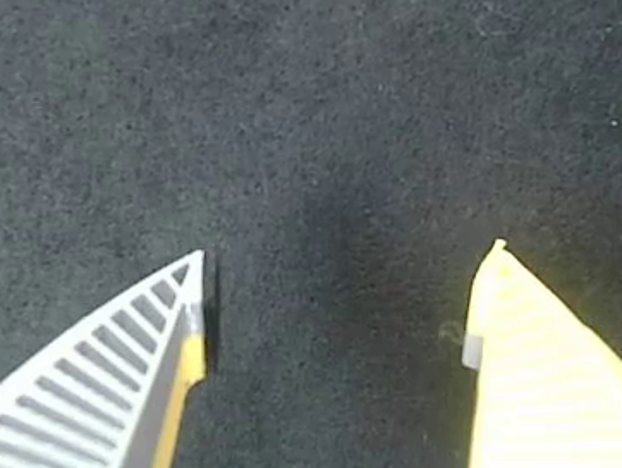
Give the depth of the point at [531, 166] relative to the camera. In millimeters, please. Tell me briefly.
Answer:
The point at [531, 166] has a depth from the camera of 159 mm.
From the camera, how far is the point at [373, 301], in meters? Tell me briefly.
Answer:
From the lens, the point at [373, 301] is about 0.163 m away.
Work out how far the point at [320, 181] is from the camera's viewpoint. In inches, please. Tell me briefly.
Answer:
Seen from the camera, the point at [320, 181] lies at a depth of 6.3 in.
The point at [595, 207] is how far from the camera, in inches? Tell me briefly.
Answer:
From the lens, the point at [595, 207] is about 6.3 in away.
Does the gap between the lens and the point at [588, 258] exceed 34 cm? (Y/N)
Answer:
N
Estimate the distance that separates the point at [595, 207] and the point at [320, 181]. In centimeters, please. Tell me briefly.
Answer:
The Euclidean distance from the point at [595, 207] to the point at [320, 181] measures 5.5 cm.
